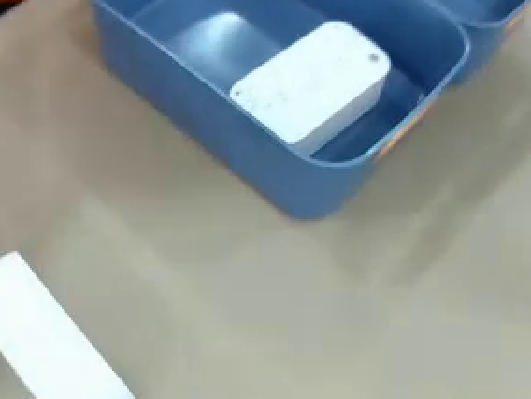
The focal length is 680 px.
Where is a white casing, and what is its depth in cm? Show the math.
Position in the image: (313, 90)
Endpoints: (286, 48), (347, 126)
Size in the image = √((347 - 286)² + (126 - 48)²) = 99 px
Physical size ≈ 8.0 cm
Depth = focal length × physical size / size in the image = 680 × 8.0 / 99 = 54.9 cm
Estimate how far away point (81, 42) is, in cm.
59.5
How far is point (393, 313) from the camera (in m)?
0.507
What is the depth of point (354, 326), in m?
0.500
